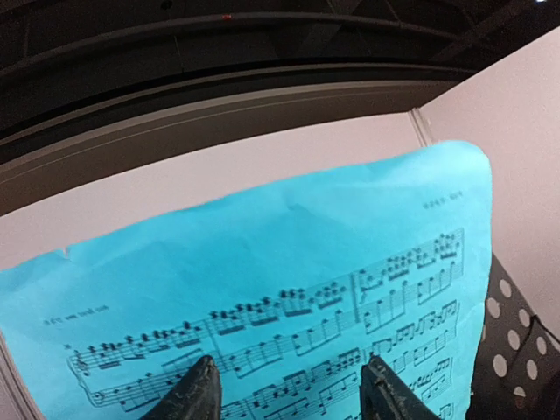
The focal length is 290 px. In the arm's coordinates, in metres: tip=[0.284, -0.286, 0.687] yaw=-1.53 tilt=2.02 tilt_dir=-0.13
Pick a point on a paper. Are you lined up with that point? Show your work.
Paper: pixel (290, 279)
Going straight down, the gripper lands at: (290, 371)
Offset right in the image: about 0.011 m
Offset up in the image: about -0.002 m
Image right, in the arm's axes = (cos(yaw), sin(yaw)) = (cos(-1.53), sin(-1.53)) = (0.041, -0.999)
Image up, in the arm's axes = (-sin(yaw), cos(yaw)) = (0.999, 0.041)
Move = offset right * image right + offset up * image up = 0.011 * (0.041, -0.999) + (-0.002) * (0.999, 0.041) = (-0.002, -0.011) m
Target = tip + move = (0.284, -0.286) + (-0.002, -0.011) = (0.282, -0.297) m
Length of the move = sqrt((-0.002)^2 + (-0.011)^2) = 0.011 m
Lined up (within 0.02 m)? 0.011 < 0.02, so yes
